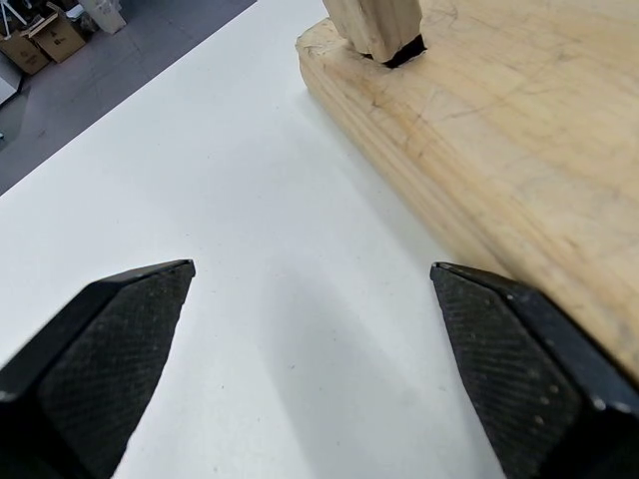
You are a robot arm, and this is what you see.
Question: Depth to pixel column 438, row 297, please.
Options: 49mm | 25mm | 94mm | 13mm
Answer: 94mm

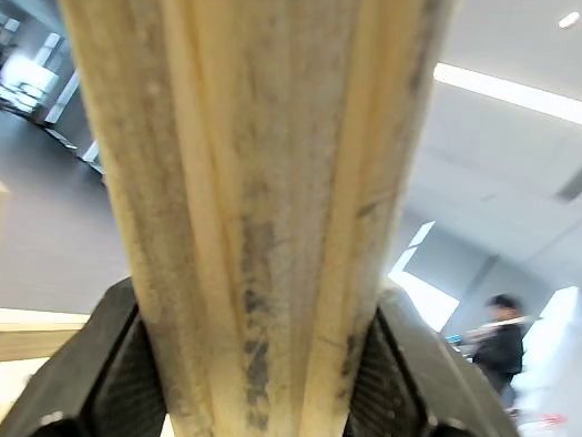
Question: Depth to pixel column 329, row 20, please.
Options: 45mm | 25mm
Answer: 45mm

